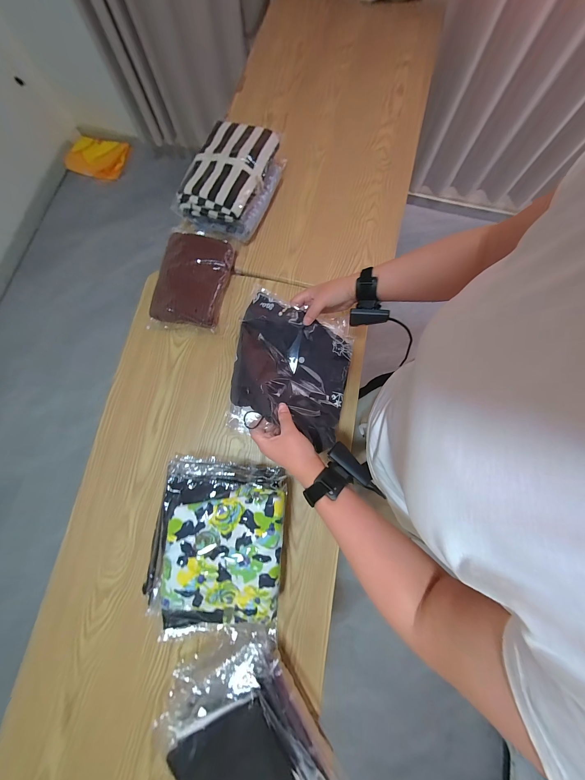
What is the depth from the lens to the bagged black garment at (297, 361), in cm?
46.8
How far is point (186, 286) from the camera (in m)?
0.628
